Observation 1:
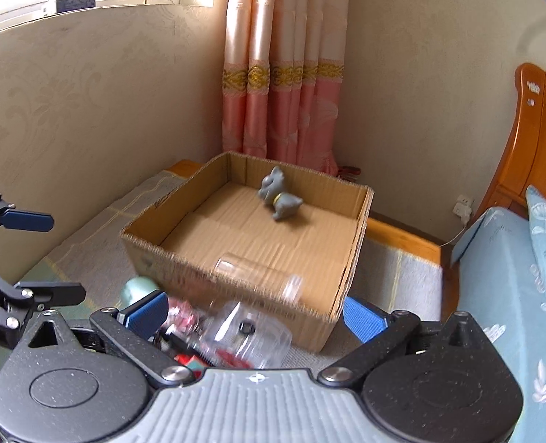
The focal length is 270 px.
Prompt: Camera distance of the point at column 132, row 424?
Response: 3.5 centimetres

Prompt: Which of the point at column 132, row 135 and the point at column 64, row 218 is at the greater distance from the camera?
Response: the point at column 132, row 135

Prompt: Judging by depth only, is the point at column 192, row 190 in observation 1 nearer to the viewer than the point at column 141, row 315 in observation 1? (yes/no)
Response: no

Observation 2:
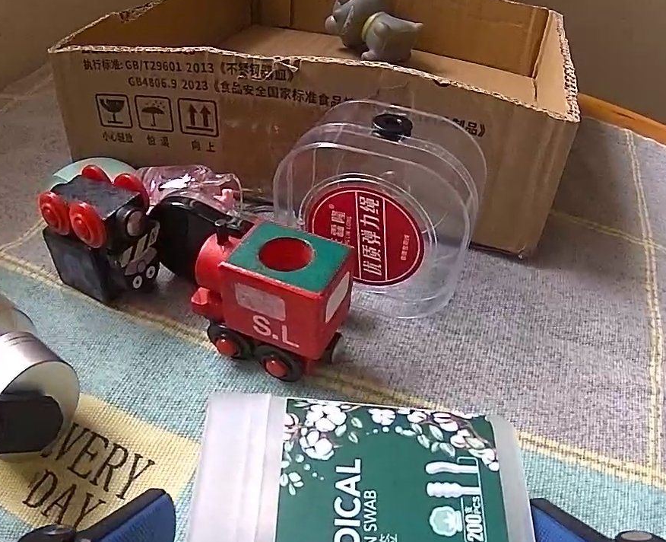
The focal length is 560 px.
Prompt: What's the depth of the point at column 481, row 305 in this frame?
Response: 23.5 centimetres

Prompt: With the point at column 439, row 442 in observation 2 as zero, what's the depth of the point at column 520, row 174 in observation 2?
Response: 9.2 centimetres

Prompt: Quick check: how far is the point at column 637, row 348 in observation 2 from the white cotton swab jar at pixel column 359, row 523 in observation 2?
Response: 16.7 centimetres

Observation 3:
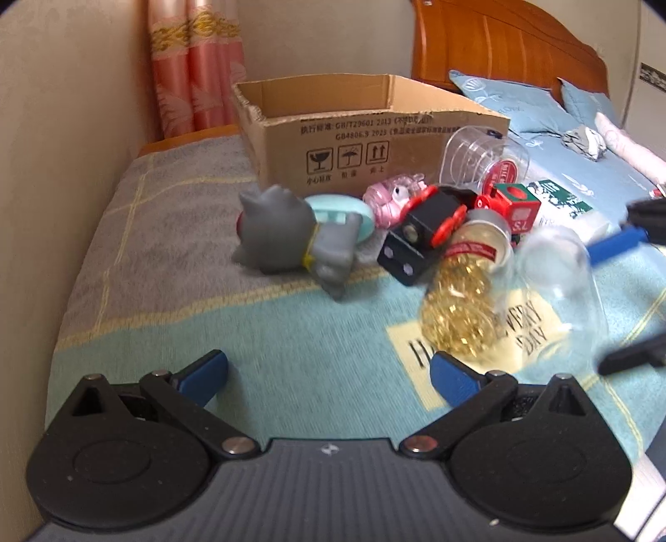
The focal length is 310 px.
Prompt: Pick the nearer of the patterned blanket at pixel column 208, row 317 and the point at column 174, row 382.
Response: the point at column 174, row 382

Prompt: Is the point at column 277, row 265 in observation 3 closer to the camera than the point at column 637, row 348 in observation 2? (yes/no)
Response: yes

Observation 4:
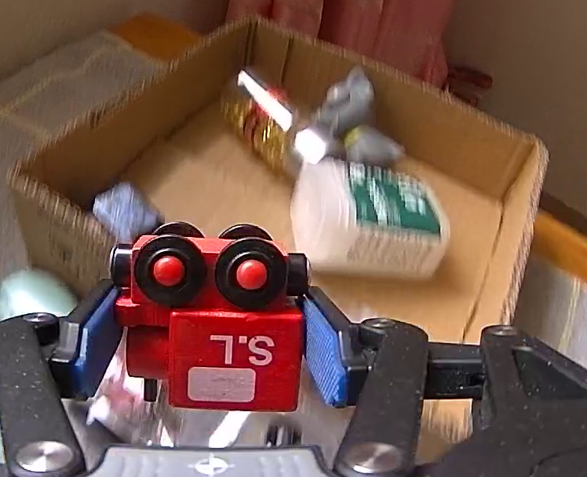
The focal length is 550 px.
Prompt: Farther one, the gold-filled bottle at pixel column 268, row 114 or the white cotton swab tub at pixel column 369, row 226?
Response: the gold-filled bottle

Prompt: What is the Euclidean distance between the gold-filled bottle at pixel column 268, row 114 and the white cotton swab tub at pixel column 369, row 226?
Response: 11.6 centimetres

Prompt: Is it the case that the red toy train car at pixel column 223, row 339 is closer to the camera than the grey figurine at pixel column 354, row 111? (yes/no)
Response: yes

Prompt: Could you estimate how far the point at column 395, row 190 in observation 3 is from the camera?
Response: 21.8 centimetres

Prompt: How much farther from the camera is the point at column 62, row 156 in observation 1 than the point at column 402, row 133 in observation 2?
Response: 13.5 centimetres

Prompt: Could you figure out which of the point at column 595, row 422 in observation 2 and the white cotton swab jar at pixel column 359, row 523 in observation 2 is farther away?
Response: the point at column 595, row 422 in observation 2

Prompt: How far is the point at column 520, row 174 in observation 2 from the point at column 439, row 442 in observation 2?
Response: 13.5 centimetres

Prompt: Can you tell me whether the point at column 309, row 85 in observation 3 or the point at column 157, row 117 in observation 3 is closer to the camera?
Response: the point at column 309, row 85 in observation 3

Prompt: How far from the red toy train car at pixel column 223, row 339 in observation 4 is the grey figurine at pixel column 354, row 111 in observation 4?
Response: 28.6 centimetres

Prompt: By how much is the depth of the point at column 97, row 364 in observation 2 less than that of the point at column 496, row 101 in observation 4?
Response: 100.4 centimetres

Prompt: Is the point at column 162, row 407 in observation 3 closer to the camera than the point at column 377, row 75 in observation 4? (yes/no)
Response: yes

